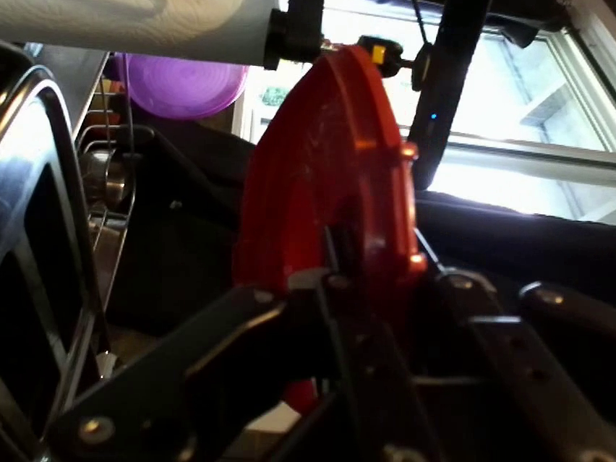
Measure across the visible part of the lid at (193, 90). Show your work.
Real size ≈ 14.8 cm
Edge pixels: (128, 83), (239, 95)
Size in the image = sqrt((239 - 128)^2 + (95 - 83)^2) = 112 px
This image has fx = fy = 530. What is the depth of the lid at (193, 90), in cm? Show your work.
Distance = focal length * real size / size in the image = 530 * 14.8 / 112 = 70.0 cm
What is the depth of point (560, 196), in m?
1.297
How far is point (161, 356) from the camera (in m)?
0.099
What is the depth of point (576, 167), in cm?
127.3
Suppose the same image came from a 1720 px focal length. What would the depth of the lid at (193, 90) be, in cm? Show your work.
Distance = focal length * real size / size in the image = 1720 * 14.8 / 112 = 227.3 cm
